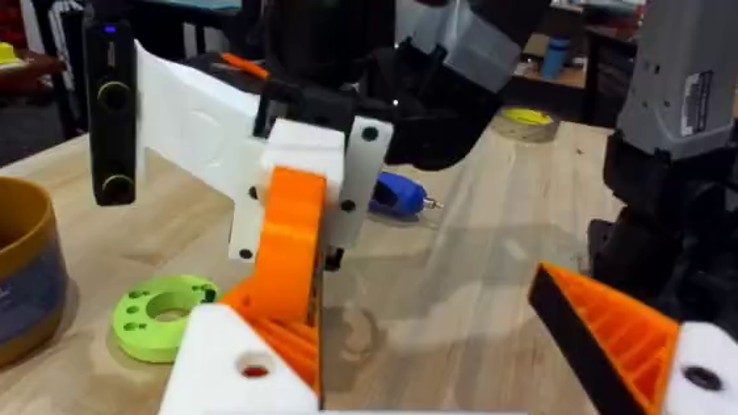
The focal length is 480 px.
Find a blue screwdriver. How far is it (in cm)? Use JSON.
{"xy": [397, 195], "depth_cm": 53.1}
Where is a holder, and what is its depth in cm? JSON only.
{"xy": [138, 325], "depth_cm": 36.3}
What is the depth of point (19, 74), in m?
1.335
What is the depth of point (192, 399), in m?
0.139
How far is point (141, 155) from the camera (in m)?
0.302
